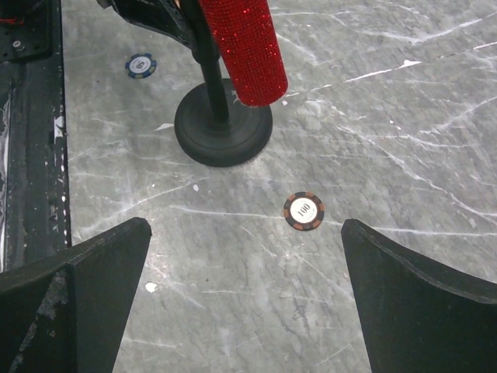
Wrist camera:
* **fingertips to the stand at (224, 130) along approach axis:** 19.5 cm
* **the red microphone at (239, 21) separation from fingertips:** 12.4 cm
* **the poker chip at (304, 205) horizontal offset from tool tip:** 5.3 cm to the right
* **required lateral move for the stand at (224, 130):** left
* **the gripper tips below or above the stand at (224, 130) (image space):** below
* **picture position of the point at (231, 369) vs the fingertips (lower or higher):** lower
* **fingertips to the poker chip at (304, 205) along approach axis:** 12.1 cm
